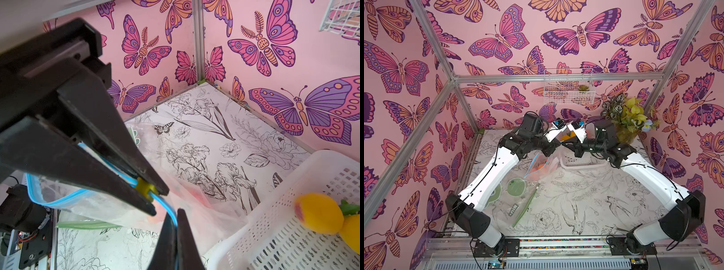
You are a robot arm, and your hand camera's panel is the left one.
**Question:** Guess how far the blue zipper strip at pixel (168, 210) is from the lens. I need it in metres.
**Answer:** 0.090 m

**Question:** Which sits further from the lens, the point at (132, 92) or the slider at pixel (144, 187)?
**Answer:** the point at (132, 92)

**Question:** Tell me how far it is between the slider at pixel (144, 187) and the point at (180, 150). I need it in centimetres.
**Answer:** 42.6 cm

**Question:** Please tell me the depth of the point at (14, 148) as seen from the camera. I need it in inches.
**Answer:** 2.2 in

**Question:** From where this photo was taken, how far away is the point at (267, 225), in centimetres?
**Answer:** 33.2 cm

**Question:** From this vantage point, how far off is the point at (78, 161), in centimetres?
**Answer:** 6.9 cm

